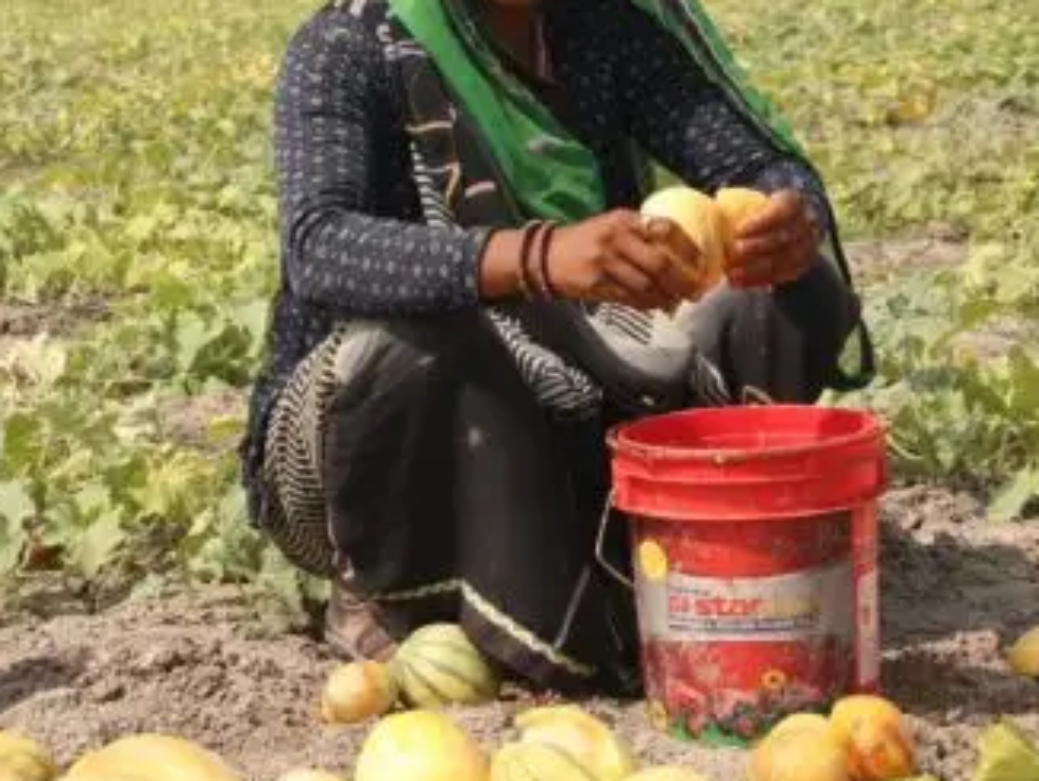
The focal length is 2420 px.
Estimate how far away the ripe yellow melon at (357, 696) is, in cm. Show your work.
Endpoints: (319, 693), (397, 693)
True size ~ 11.2 cm
Apparent size = 397 - 319 = 78 px
Distance from the camera = focal length * true size / apparent size = 2420 * 11.2 / 78 = 347.5 cm
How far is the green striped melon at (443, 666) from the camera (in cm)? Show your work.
Endpoints: (387, 668), (492, 668)
True size ~ 15.5 cm
Apparent size = 492 - 387 = 105 px
Distance from the camera = focal length * true size / apparent size = 2420 * 15.5 / 105 = 357.2 cm
